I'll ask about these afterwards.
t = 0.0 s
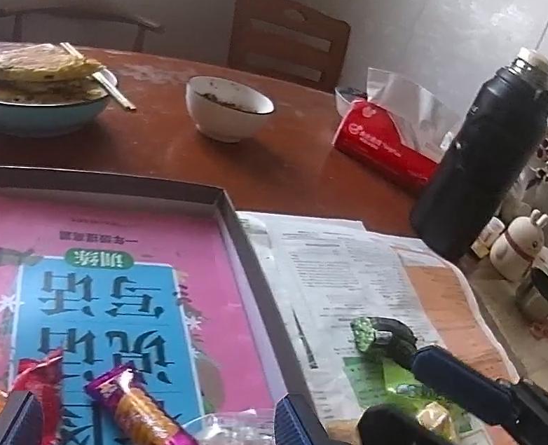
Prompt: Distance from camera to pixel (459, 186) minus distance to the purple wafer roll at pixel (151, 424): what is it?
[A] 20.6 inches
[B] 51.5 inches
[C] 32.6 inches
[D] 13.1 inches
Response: [D] 13.1 inches

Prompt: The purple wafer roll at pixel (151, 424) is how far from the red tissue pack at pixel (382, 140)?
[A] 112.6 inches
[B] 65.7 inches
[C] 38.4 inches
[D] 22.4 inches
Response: [D] 22.4 inches

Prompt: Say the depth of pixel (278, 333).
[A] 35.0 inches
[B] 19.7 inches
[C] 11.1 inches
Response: [C] 11.1 inches

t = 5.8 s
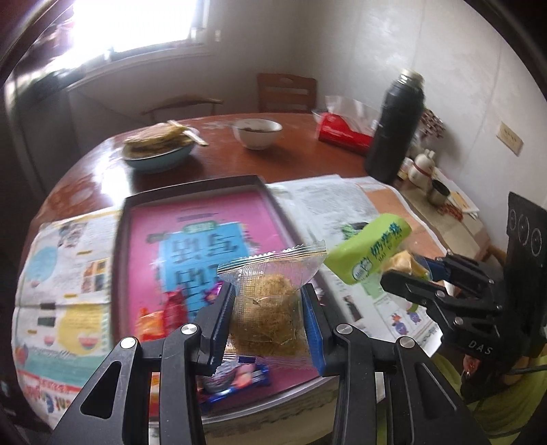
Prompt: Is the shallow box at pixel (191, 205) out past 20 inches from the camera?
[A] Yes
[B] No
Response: [B] No

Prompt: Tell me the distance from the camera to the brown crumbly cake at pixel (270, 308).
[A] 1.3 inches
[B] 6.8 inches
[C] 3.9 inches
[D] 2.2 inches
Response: [C] 3.9 inches

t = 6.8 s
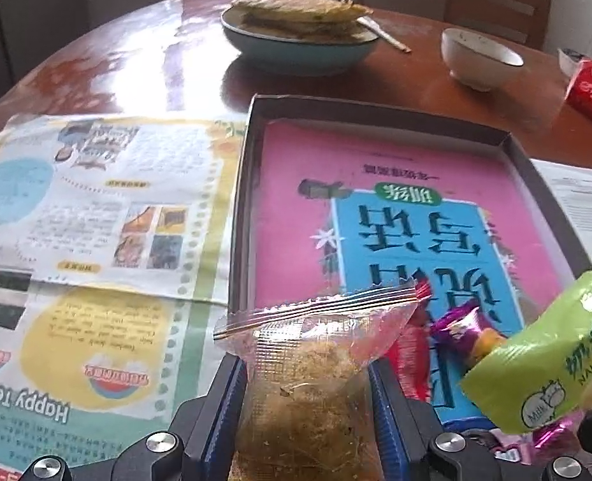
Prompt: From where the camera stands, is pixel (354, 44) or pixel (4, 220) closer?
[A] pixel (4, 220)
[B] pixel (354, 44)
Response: [A] pixel (4, 220)

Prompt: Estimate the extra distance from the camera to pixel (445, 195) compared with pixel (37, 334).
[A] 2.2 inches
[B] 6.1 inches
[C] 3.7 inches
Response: [C] 3.7 inches

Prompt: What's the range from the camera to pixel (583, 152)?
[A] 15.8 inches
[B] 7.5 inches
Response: [A] 15.8 inches

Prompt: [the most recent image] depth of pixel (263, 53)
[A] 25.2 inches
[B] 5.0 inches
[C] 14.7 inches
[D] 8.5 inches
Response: [C] 14.7 inches

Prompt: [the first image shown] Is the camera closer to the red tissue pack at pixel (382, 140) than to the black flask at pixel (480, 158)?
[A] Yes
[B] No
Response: [B] No

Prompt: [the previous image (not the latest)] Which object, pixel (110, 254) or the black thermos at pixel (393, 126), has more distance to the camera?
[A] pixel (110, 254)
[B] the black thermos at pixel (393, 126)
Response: [B] the black thermos at pixel (393, 126)

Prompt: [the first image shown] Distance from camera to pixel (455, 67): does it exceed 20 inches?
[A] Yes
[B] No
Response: [A] Yes

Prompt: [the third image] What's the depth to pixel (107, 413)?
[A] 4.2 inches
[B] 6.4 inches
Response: [B] 6.4 inches

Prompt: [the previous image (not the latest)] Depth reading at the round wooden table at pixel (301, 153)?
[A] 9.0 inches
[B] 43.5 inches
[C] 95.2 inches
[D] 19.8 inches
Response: [D] 19.8 inches

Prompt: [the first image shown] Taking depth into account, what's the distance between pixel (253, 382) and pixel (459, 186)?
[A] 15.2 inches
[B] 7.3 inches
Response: [A] 15.2 inches

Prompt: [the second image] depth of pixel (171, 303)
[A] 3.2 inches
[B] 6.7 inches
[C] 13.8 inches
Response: [B] 6.7 inches

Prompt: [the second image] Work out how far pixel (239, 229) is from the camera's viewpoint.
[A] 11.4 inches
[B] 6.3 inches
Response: [A] 11.4 inches

